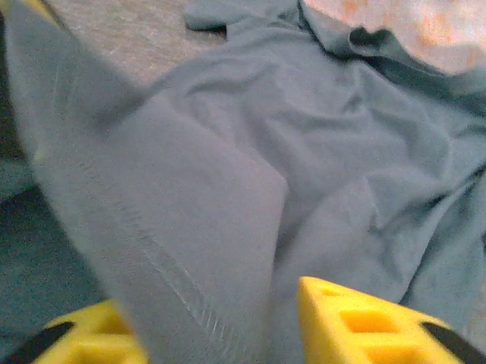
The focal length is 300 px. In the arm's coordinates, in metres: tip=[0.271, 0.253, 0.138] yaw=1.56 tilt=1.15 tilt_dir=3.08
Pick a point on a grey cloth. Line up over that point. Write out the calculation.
Grey cloth: pixel (276, 162)
Spot straight below the gripper: (226, 357)
Gap right in the picture: about 0.042 m
Gap up in the picture: about 0.168 m
Picture right, in the arm's axes = (cos(yaw), sin(yaw)) = (cos(1.56), sin(1.56)) = (0.011, 1.000)
Picture up, in the arm's axes = (-sin(yaw), cos(yaw)) = (-1.000, 0.011)
Move = gap right * picture right + gap up * picture up = 0.042 * (0.011, 1.000) + 0.168 * (-1.000, 0.011) = (-0.168, 0.044) m
Target = tip + move = (0.271, 0.253) + (-0.168, 0.044) = (0.103, 0.297) m
Distance to move = sqrt((-0.168)^2 + 0.044^2) = 0.174 m
Lined up before the move (within 0.02 m)? 0.174 >= 0.02, so no
